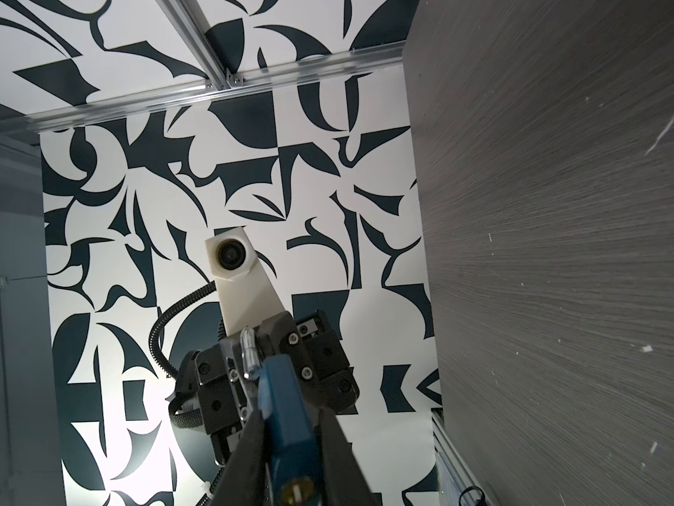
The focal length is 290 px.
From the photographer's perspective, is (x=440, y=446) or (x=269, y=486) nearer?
(x=269, y=486)

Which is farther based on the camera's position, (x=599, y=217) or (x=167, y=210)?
(x=167, y=210)

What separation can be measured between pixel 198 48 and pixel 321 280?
505 mm

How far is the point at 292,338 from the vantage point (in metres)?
0.18

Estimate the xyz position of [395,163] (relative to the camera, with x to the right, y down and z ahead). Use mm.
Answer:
(125, -189, 689)

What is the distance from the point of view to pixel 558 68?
0.25m

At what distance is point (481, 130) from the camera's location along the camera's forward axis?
0.36 m

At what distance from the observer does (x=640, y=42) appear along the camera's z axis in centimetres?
19.4

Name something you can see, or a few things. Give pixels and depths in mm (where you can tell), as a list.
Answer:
- round brass keyway (293, 490): 70 mm
- silver shackle (249, 354)

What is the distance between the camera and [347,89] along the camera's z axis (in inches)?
27.23

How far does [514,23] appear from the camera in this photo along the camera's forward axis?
292mm

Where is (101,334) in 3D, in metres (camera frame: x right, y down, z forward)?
(-0.593, 0.192, 0.652)

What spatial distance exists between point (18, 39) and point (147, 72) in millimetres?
210

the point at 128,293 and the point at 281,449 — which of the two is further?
the point at 128,293

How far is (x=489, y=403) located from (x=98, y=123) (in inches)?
38.83

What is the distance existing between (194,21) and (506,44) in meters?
0.50

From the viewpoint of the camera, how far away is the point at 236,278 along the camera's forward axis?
20.8cm

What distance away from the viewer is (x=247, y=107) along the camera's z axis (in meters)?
0.69
